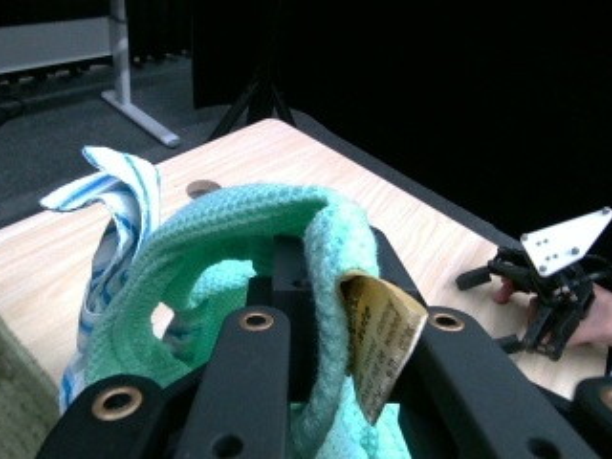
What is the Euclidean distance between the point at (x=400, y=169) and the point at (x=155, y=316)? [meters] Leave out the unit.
1.31
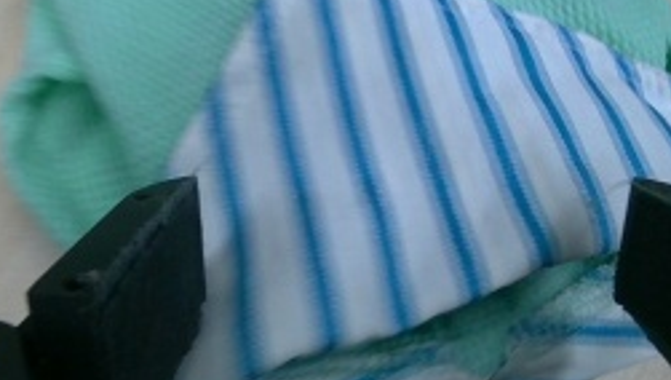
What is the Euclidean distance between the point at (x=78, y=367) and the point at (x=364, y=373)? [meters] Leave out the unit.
0.04
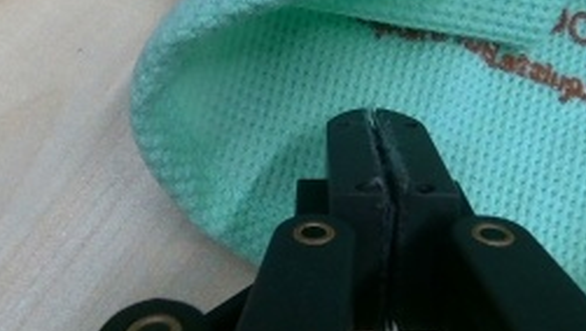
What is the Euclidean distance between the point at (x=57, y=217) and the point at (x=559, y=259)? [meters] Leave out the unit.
0.11
